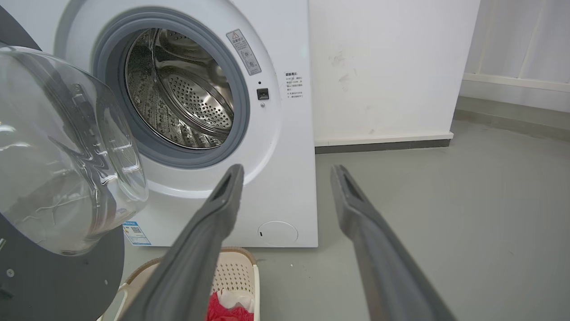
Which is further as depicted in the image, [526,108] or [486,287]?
[526,108]

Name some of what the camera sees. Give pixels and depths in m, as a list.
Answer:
- white wall (379, 66): 0.923 m

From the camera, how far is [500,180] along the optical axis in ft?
2.76

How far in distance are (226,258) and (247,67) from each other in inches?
17.44

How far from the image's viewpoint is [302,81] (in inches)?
16.08

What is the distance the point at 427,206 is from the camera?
0.78 meters

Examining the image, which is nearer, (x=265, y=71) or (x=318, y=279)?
(x=265, y=71)

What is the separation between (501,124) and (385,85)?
2.566 feet

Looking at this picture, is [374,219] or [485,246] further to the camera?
[485,246]

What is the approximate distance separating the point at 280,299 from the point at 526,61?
1.60 metres

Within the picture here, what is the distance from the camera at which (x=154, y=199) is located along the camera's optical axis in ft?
1.96

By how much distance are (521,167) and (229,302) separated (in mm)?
1212

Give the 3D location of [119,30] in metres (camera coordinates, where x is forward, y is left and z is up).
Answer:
(0.408, 0.317, 0.248)

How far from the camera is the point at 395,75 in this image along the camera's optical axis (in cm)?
93.7

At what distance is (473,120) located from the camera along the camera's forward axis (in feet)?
4.17

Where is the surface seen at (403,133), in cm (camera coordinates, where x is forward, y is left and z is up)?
(107.0, -56.5, 12.8)

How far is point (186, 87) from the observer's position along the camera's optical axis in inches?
32.84

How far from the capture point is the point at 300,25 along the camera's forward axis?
363mm
